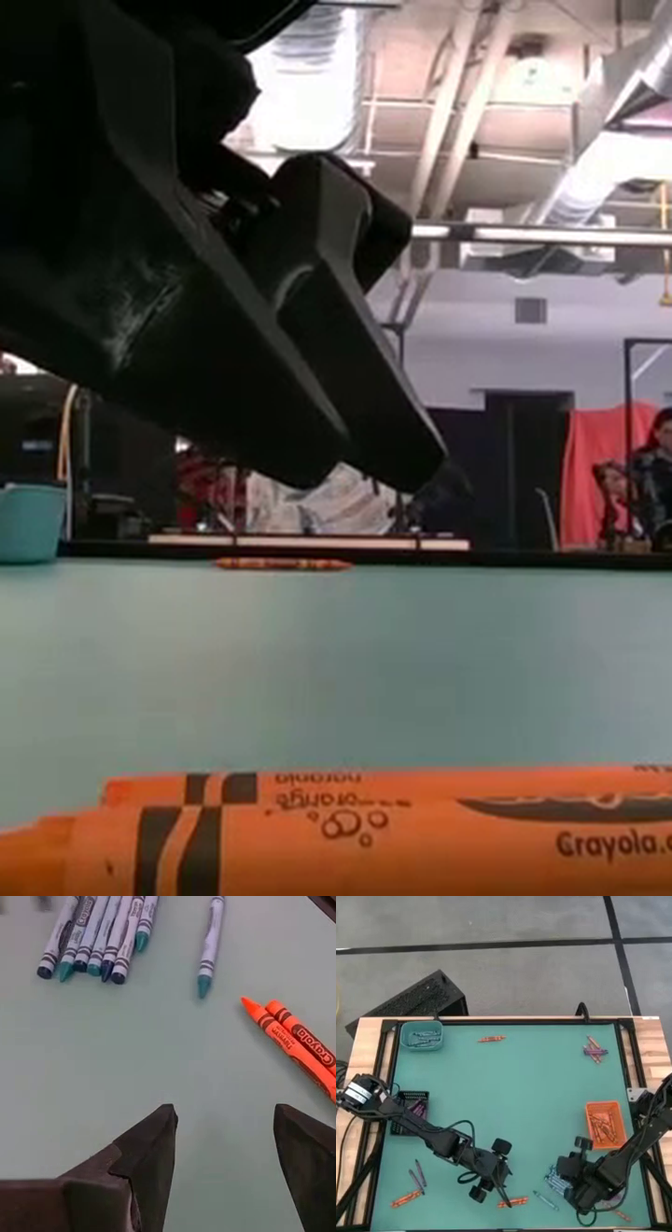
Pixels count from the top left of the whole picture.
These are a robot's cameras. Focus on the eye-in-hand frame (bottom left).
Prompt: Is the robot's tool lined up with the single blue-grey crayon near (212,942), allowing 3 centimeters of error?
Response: No.

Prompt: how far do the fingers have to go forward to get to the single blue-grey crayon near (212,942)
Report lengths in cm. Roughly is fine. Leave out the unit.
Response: 12

